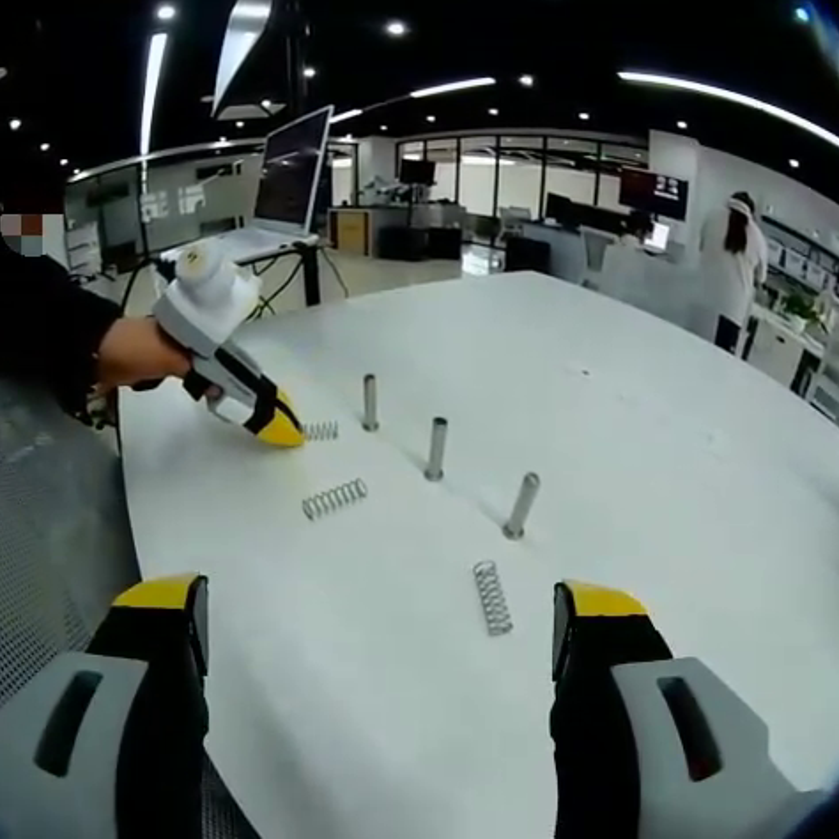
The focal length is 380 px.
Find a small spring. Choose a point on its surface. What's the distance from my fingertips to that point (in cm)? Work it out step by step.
Where the fingertips would meet: pixel (384, 593), depth ≈ 12.5 cm
Small spring: pixel (351, 492), depth ≈ 30.8 cm
Ahead = object depth − fingertip depth = 30.8 − 12.5 = 18.3 cm
Right of the fingertips ≈ -2.2 cm
Down from the fingertips ≈ -0.3 cm
Total distance = √(ahead² + right² + down²) = √(18.3² + (-2.2)² + (-0.3)²) = 18.4 cm
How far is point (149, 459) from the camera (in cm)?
34.1
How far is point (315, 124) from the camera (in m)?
0.491
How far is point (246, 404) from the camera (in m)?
0.302
